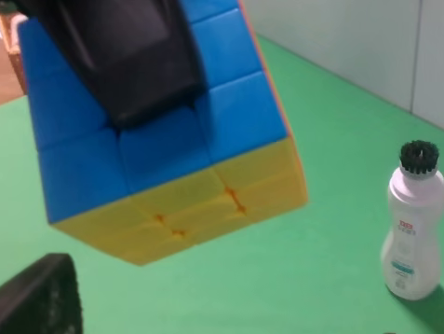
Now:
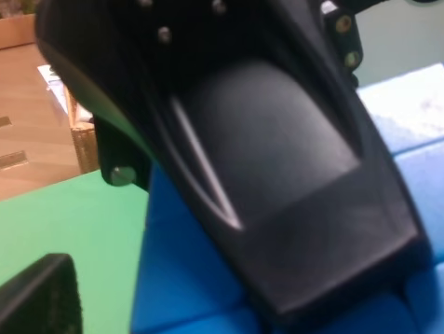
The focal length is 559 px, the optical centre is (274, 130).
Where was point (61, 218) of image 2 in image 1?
[8, 140]
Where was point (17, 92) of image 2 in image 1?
out of view
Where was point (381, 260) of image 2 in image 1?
moved
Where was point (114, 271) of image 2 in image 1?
hidden
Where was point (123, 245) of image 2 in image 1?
hidden
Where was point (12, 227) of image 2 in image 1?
out of view
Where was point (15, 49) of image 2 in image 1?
out of view
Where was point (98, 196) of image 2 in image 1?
hidden
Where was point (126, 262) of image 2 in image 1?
hidden
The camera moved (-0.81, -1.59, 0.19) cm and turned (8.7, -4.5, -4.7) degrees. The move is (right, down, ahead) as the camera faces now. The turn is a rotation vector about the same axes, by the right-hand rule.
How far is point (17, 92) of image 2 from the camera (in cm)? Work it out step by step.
Match in image 1: out of view, so can't triangulate
Depth: about 297.9 cm
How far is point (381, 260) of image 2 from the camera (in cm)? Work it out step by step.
Match in image 1: it moved, so can't triangulate
Depth: about 8.3 cm
